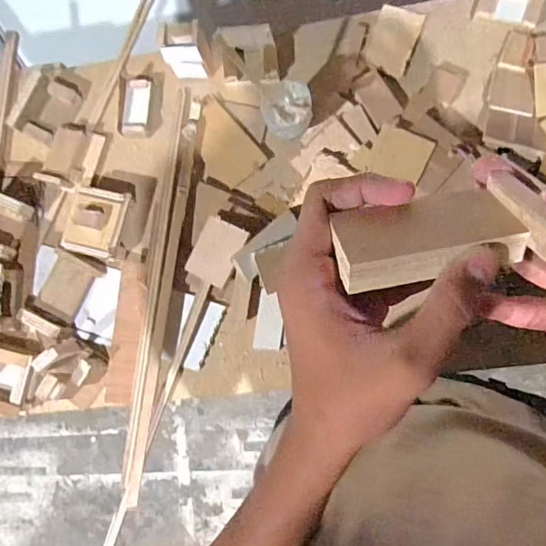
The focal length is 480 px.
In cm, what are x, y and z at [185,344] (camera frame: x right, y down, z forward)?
(-12.5, 10.2, 68.1)

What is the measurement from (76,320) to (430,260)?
24.01 inches

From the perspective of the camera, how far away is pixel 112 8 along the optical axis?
119.6 centimetres

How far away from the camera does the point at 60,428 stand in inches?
60.44

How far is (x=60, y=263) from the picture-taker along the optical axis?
71.0 centimetres

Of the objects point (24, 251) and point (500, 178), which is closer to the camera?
point (500, 178)

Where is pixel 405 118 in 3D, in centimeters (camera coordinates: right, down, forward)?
(18.3, -21.3, 65.5)

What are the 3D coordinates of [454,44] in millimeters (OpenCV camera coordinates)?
(257, -325, 674)

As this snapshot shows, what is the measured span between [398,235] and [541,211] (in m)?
0.061

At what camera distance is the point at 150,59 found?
2.368 ft

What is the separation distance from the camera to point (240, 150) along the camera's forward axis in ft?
2.276

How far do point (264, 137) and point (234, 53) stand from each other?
0.125 metres

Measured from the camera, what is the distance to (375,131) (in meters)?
0.657

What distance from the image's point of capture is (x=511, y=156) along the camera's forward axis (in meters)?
0.642

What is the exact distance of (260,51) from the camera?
672 mm

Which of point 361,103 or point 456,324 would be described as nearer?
point 456,324

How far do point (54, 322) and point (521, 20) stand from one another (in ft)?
2.519

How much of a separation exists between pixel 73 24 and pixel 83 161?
71.8 cm

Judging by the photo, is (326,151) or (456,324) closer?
(456,324)

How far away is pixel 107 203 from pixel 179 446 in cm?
105.5

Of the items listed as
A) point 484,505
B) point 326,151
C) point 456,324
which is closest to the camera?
point 456,324

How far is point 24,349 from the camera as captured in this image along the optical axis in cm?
70.6

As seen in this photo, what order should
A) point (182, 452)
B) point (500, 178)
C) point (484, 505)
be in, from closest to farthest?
point (500, 178), point (484, 505), point (182, 452)
